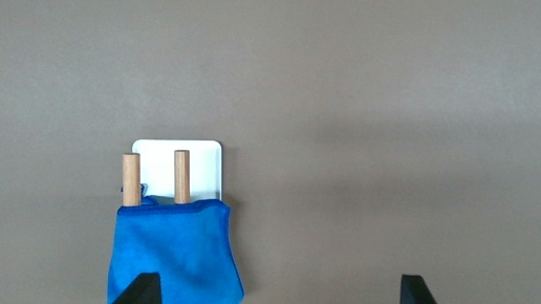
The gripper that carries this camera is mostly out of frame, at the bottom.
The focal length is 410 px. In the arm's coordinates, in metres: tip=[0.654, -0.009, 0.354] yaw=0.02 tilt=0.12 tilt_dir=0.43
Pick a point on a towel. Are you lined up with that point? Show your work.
Towel: pixel (172, 257)
Going straight down, the gripper lands at: (268, 183)
Error right in the picture ≈ -0.097 m
Error up in the picture ≈ -0.055 m
Picture right, in the arm's axes = (cos(yaw), sin(yaw)) = (cos(0.02), sin(0.02)) = (1.000, 0.020)
Picture up, in the arm's axes = (-sin(yaw), cos(yaw)) = (-0.020, 1.000)
Move = error right · picture right + error up · picture up = -0.097 · (1.000, 0.020) + (-0.055) · (-0.020, 1.000) = (-0.096, -0.057) m
Target = tip + move = (0.654, -0.009) + (-0.096, -0.057) = (0.558, -0.066) m
Length of the move = √((-0.096)² + (-0.057)²) = 0.112 m
Lined up (within 0.02 m)? 0.112 ≥ 0.02, so no
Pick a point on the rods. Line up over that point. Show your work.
Rods: pixel (182, 167)
Going straight down, the gripper lands at: (268, 183)
Error right in the picture ≈ -0.087 m
Error up in the picture ≈ 0.034 m
Picture right, in the arm's axes = (cos(yaw), sin(yaw)) = (cos(0.02), sin(0.02)) = (1.000, 0.020)
Picture up, in the arm's axes = (-sin(yaw), cos(yaw)) = (-0.020, 1.000)
Move = error right · picture right + error up · picture up = -0.087 · (1.000, 0.020) + 0.034 · (-0.020, 1.000) = (-0.088, 0.032) m
Target = tip + move = (0.654, -0.009) + (-0.088, 0.032) = (0.566, 0.023) m
Length of the move = √((-0.088)² + 0.032²) = 0.094 m
Already lined up (within 0.02 m)? 0.094 ≥ 0.02, so no
